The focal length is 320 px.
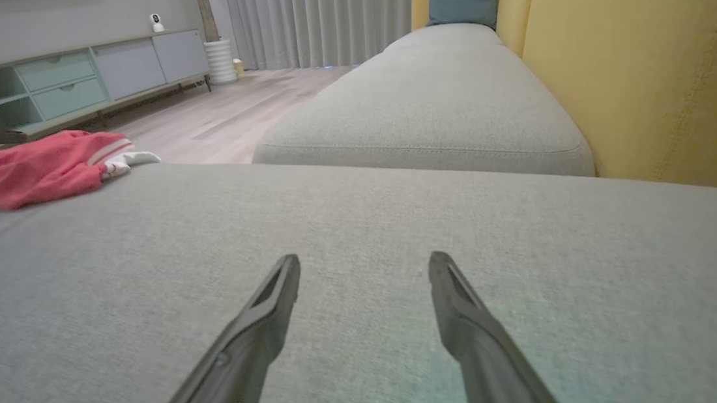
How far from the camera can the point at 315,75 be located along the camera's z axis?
10.730ft

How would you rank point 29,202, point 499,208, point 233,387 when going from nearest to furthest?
point 233,387 < point 499,208 < point 29,202

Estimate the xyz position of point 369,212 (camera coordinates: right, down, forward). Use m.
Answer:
(0.009, 0.009, 0.241)

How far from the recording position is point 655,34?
0.384 m

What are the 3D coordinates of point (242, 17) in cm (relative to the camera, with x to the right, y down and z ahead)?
(-125.5, -197.5, 366.7)

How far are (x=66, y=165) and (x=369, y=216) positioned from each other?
0.361m

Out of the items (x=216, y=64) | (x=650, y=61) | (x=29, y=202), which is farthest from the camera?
(x=216, y=64)

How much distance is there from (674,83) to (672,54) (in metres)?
0.033

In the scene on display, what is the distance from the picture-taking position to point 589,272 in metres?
0.166

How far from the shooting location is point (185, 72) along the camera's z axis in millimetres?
2684

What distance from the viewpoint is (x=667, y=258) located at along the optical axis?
0.173 metres

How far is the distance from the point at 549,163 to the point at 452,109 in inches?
6.84

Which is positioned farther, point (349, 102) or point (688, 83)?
point (349, 102)

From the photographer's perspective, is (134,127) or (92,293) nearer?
(92,293)

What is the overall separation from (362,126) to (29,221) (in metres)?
0.426

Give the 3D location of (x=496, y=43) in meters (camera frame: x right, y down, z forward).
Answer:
(0.560, -0.641, 1.367)

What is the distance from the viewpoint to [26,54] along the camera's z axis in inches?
76.00

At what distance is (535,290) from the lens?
158 mm

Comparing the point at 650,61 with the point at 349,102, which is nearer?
the point at 650,61

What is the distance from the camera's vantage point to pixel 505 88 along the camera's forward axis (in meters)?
0.652

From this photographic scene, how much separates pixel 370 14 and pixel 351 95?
3.131 m

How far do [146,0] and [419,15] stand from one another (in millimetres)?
2174

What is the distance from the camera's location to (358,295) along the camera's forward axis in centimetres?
16.6
